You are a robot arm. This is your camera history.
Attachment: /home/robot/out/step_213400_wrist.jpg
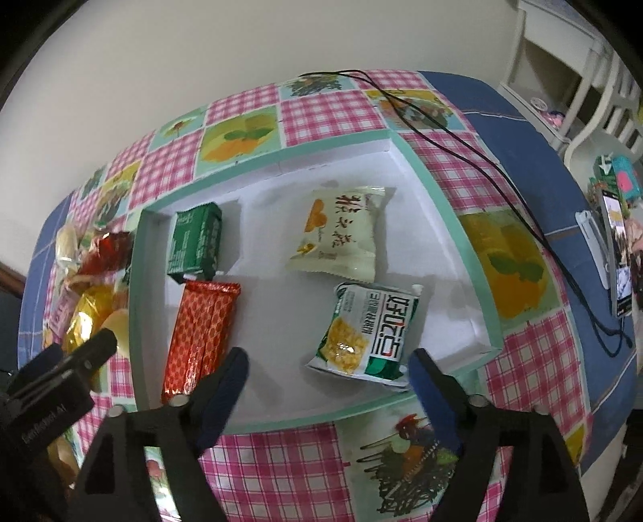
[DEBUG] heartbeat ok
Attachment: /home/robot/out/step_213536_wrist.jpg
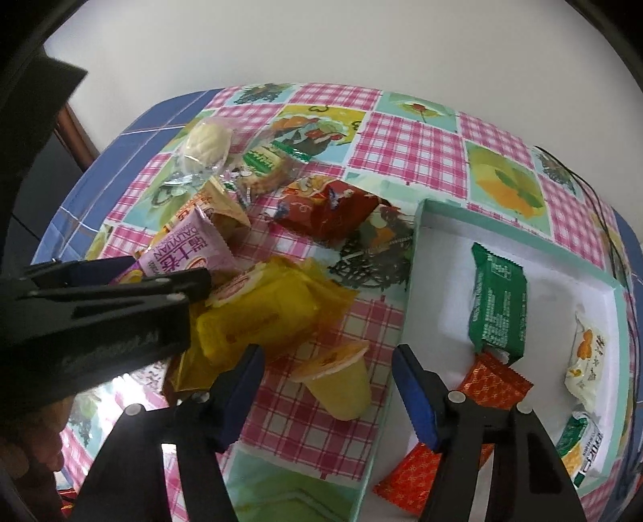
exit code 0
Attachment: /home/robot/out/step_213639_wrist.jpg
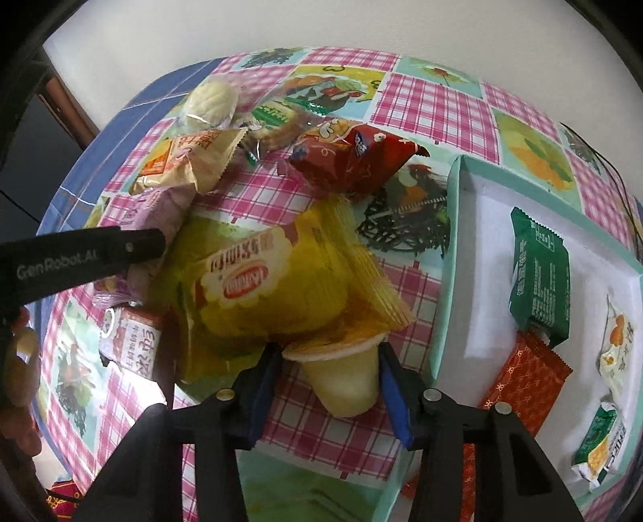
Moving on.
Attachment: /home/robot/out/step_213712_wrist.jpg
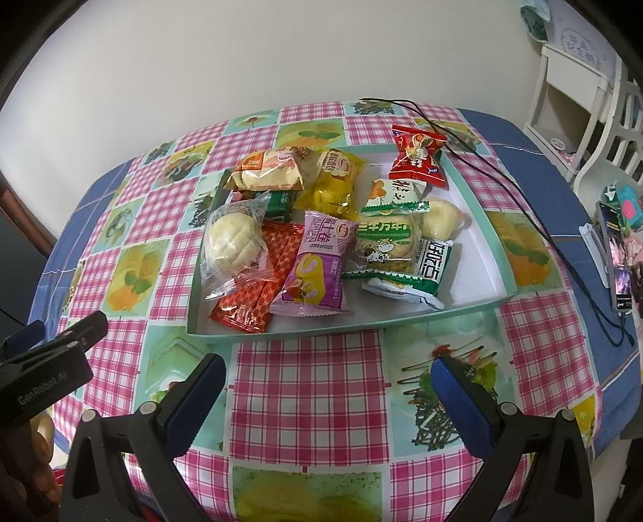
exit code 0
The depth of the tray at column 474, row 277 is twenty-one centimetres.
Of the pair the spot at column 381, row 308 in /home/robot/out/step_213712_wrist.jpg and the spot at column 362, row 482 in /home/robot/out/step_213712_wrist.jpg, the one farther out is the spot at column 381, row 308 in /home/robot/out/step_213712_wrist.jpg.
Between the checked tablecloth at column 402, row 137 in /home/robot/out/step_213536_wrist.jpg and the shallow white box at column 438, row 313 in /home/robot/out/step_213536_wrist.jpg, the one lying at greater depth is the checked tablecloth.
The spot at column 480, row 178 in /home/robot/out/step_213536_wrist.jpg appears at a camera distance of twenty-one centimetres.
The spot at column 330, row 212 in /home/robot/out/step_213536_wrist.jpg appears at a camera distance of fifteen centimetres.
